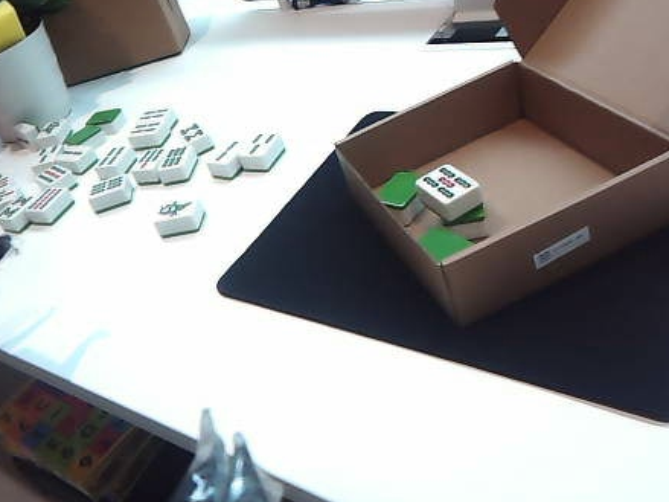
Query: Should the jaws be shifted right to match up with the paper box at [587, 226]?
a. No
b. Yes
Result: b.
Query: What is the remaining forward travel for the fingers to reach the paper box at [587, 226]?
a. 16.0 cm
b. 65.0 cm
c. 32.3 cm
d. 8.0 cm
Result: c.
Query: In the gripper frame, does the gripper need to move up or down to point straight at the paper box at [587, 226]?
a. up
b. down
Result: b.
